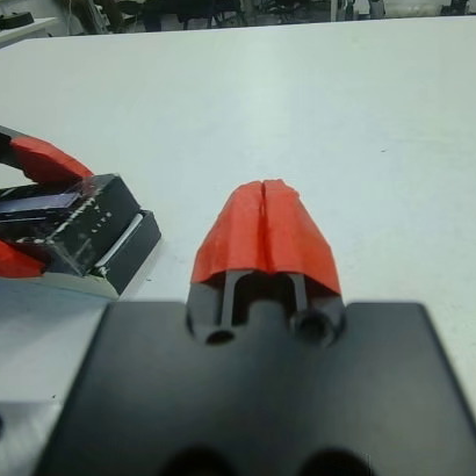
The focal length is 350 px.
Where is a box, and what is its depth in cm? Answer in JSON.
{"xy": [116, 257], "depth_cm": 17.6}
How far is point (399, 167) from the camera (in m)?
0.24
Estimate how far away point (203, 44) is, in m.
0.60
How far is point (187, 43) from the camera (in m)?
0.63
